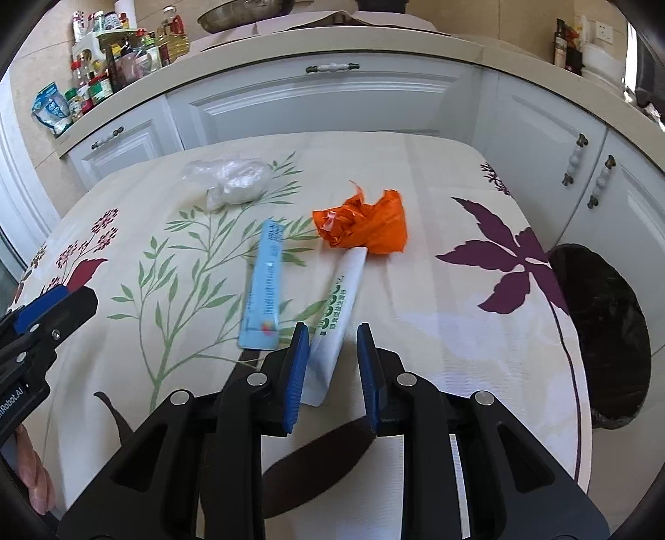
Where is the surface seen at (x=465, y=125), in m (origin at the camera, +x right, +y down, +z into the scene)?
(0.381, -0.415, 0.588)

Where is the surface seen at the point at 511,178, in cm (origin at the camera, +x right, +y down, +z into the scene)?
(45.7, -23.2, 51.2)

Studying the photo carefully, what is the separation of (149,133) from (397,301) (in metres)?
0.67

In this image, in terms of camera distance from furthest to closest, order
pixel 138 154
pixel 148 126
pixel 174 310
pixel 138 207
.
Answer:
pixel 138 154
pixel 148 126
pixel 138 207
pixel 174 310

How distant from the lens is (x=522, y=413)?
9.2 centimetres

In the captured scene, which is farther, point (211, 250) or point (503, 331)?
point (211, 250)

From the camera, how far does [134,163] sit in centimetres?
48.2

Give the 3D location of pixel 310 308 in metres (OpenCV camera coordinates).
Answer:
(-0.014, 0.023, 0.147)

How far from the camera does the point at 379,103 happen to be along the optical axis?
1.729 feet

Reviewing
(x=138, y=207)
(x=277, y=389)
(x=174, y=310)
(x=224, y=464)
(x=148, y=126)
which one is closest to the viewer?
(x=224, y=464)

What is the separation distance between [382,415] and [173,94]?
67.6 cm

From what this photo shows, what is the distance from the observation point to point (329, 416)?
0.11m

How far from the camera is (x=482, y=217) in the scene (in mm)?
189

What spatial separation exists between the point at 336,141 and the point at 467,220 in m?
0.20

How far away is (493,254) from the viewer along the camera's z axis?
0.16m

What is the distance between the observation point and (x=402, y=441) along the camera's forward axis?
96 millimetres

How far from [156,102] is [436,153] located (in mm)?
604

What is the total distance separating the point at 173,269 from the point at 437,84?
689 mm

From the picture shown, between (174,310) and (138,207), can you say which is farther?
(138,207)

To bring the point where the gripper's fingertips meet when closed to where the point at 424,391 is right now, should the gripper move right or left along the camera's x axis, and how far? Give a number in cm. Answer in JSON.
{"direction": "right", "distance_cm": 2.6}

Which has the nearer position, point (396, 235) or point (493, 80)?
point (396, 235)

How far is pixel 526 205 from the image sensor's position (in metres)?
0.48

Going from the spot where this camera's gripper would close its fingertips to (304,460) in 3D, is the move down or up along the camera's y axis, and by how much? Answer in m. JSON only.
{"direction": "down", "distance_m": 0.051}

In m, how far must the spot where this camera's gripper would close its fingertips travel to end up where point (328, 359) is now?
0.02

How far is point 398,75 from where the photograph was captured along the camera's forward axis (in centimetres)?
47.1

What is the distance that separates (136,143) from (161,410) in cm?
69.9

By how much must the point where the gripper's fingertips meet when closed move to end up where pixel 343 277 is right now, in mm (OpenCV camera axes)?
(5, -32, 14)
